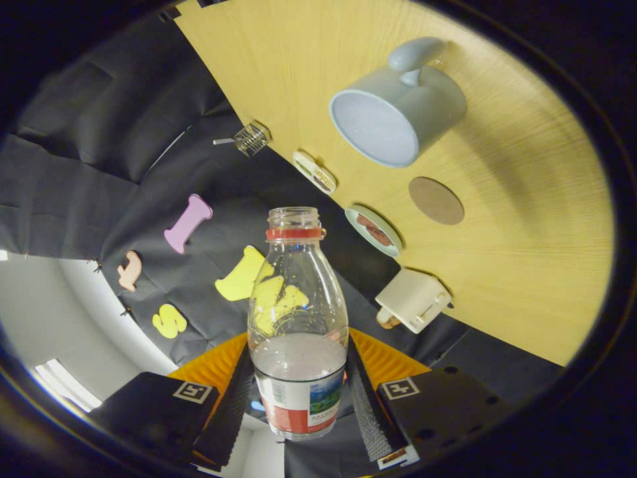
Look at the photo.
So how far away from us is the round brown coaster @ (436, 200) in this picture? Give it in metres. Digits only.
0.277
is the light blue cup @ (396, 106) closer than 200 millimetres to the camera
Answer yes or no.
yes
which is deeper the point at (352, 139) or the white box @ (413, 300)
white box @ (413, 300)
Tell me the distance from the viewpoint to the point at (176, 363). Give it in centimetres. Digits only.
90.2
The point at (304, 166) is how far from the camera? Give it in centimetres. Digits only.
60.5
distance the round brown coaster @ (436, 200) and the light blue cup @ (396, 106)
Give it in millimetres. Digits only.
219
